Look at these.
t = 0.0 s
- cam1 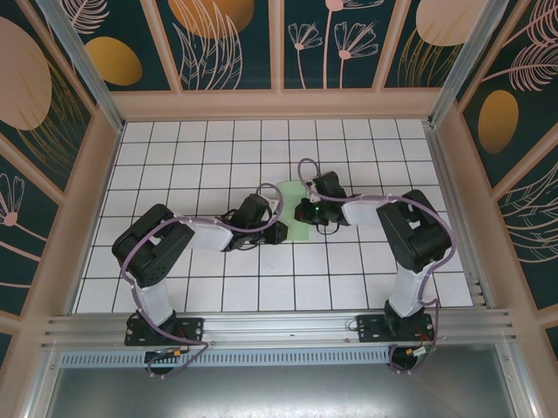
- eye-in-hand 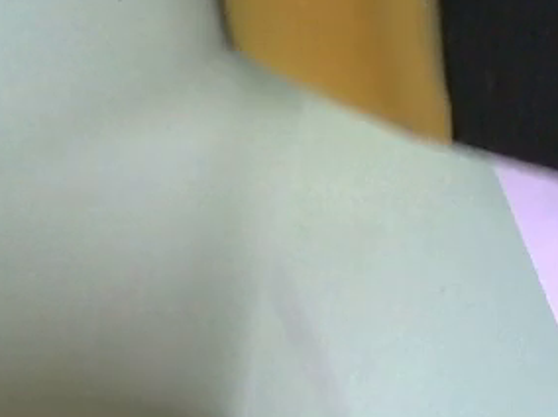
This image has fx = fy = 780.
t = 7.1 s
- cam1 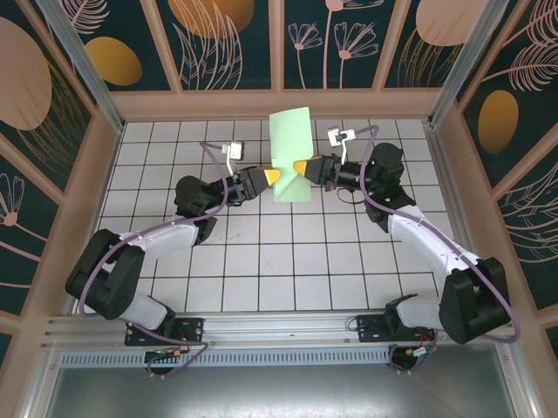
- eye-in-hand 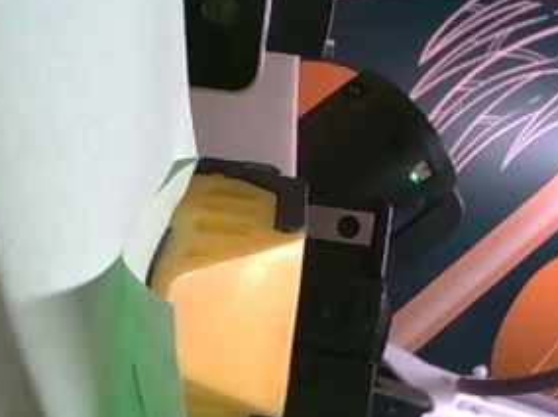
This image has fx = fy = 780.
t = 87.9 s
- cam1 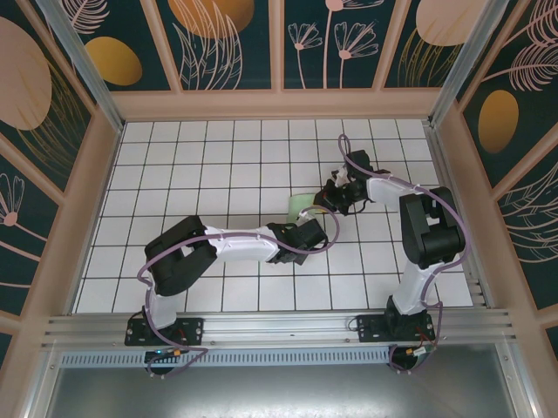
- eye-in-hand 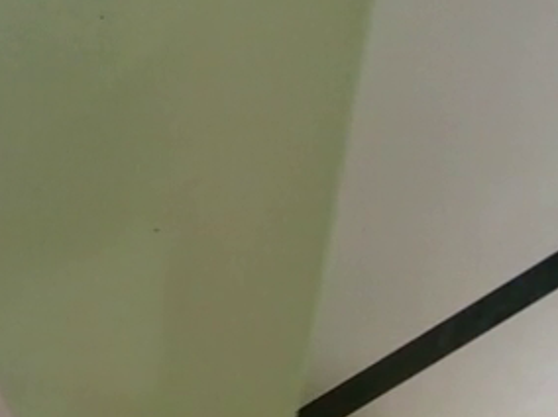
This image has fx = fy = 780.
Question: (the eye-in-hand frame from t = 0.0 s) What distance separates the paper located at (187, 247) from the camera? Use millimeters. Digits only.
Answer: 102

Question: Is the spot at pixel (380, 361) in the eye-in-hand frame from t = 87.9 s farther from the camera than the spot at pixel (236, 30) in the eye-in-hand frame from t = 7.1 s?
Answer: no

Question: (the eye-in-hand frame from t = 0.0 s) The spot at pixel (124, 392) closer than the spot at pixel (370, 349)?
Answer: yes

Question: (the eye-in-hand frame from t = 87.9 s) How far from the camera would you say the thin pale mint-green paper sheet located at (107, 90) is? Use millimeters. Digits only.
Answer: 109

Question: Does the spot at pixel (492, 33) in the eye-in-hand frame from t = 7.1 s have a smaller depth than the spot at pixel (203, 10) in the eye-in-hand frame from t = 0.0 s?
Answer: no

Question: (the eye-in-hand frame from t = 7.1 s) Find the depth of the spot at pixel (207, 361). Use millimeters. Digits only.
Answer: 126

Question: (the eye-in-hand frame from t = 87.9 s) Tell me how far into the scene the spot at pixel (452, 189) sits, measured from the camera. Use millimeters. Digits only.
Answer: 103

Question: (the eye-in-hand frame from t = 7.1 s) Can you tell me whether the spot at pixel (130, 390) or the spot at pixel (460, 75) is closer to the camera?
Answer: spot at pixel (130, 390)

